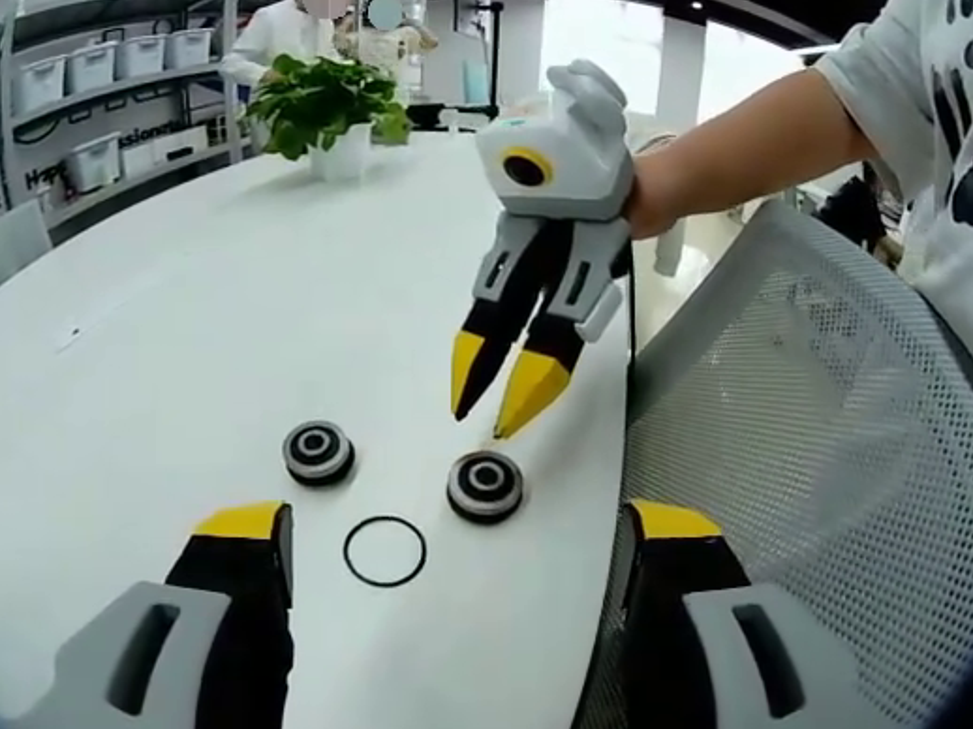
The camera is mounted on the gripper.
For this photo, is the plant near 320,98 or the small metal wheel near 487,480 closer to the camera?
small metal wheel

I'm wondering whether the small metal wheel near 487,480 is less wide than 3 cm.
No.

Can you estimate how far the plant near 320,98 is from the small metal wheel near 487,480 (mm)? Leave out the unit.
780

